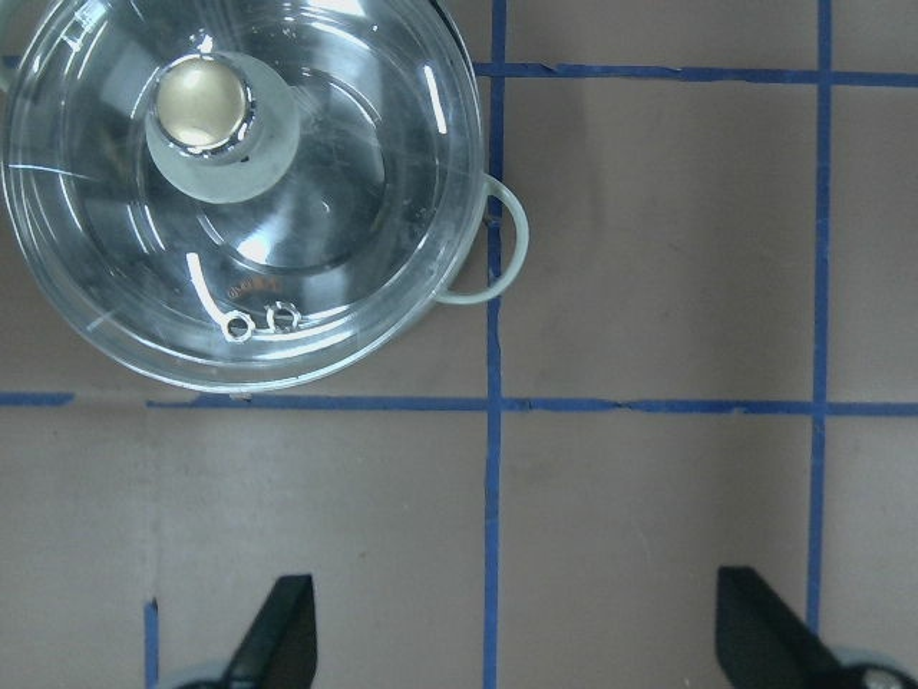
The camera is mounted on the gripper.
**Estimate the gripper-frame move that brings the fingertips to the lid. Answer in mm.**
111 mm left, 116 mm up, 157 mm forward

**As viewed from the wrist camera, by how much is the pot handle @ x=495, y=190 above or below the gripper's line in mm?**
118 mm up

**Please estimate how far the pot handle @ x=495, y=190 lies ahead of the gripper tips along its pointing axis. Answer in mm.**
218 mm

